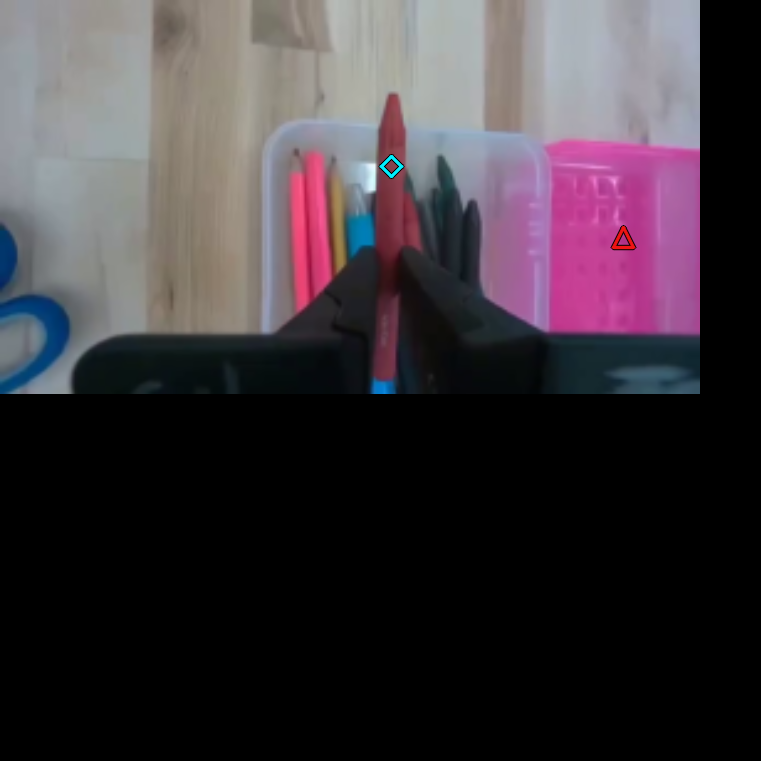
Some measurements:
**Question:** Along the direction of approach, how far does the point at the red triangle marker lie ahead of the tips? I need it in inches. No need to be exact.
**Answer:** 4 in

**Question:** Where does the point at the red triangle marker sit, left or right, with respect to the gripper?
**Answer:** right

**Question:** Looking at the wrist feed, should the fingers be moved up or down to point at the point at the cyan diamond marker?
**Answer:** up

